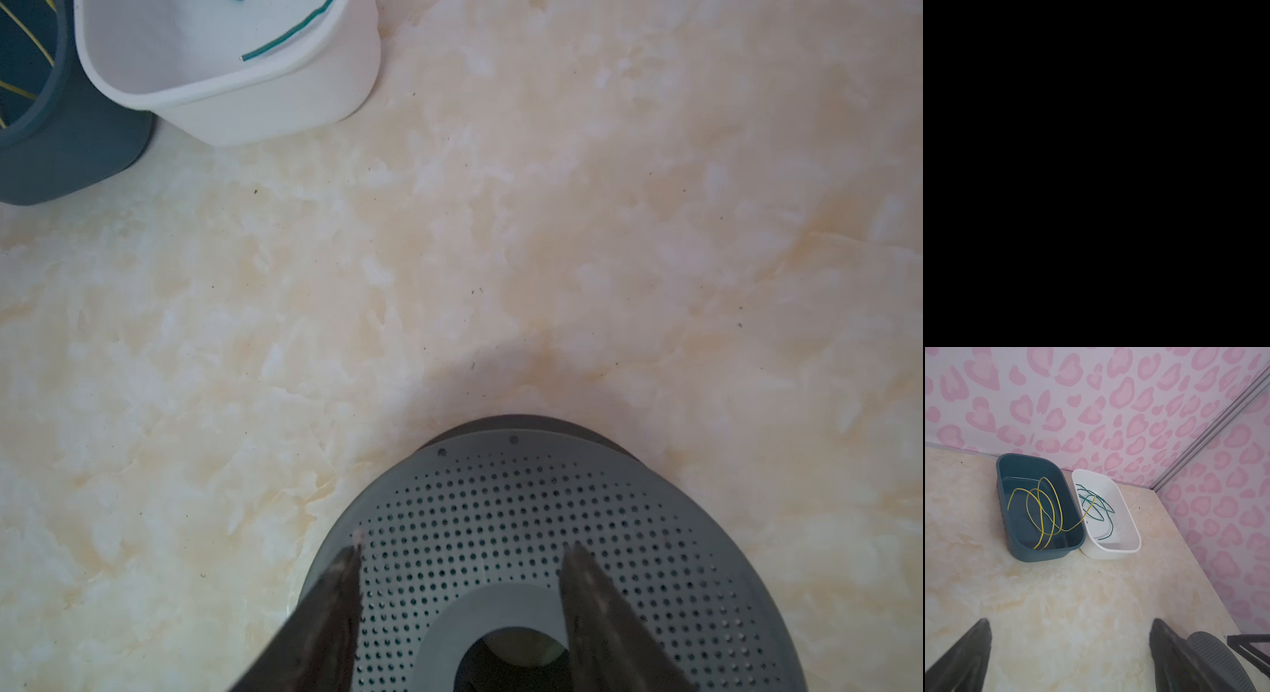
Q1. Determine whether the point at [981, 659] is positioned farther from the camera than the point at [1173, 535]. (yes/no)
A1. No

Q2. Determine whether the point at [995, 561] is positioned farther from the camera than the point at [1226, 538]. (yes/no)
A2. No

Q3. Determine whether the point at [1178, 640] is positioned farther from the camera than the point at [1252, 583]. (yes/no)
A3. No

